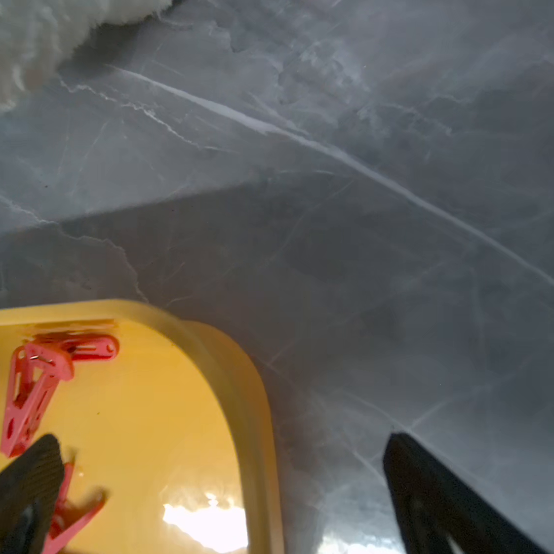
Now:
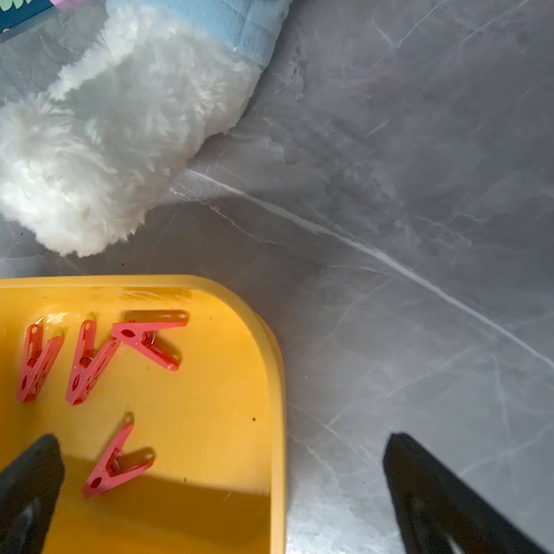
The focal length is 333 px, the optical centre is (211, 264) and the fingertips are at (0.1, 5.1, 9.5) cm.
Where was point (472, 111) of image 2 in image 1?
out of view
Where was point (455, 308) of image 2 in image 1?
[427, 213]
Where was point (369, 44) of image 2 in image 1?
out of view
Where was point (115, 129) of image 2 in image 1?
out of view
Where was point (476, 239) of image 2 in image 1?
[457, 125]
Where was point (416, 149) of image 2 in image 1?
[388, 20]
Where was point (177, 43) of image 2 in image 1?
out of view
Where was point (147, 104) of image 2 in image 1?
out of view
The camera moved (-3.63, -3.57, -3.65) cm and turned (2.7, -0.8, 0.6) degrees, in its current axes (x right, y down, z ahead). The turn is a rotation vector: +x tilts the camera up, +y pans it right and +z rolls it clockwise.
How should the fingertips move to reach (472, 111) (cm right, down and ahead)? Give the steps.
Match in image 1: out of view, so can't triangulate
Estimated depth ≈ 18.3 cm
Right of the camera ≈ 14.4 cm
Down from the camera ≈ -7.9 cm
Offset = (right, down, depth) − fingertips = (14.4, -7.9, 18.3) − (0.1, 5.1, 9.5) = (14.3, -13.0, 8.8) cm
Between the fingers? no
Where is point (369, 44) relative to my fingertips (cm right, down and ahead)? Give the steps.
Match in image 1: out of view, so can't triangulate
Estimated depth ≈ 20.8 cm
Right of the camera ≈ 9.9 cm
Down from the camera ≈ -12.9 cm
Offset = (right, down, depth) − fingertips = (9.9, -12.9, 20.8) − (0.1, 5.1, 9.5) = (9.8, -18.0, 11.3) cm
Between the fingers? no
